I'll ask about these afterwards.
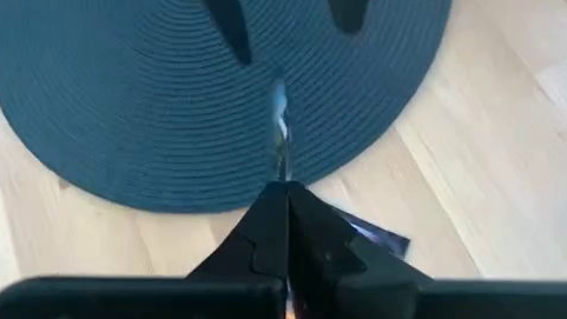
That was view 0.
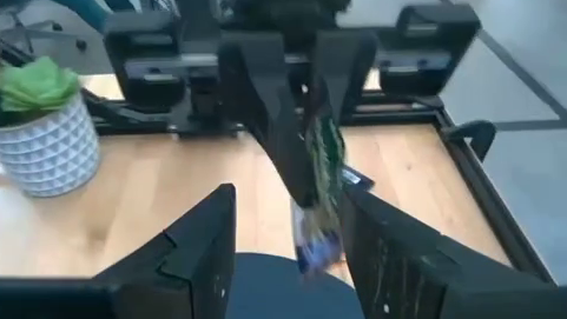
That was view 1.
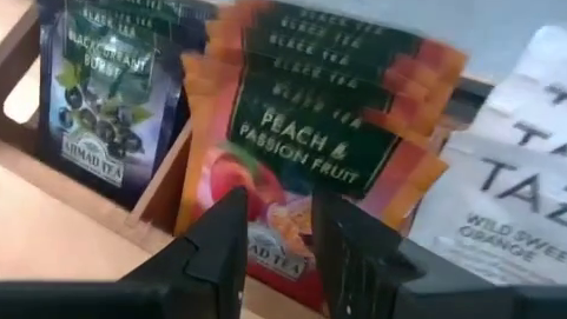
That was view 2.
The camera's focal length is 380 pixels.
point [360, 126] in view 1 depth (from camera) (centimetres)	63.2
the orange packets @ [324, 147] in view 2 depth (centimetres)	10.8
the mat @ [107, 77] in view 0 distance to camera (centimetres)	27.9
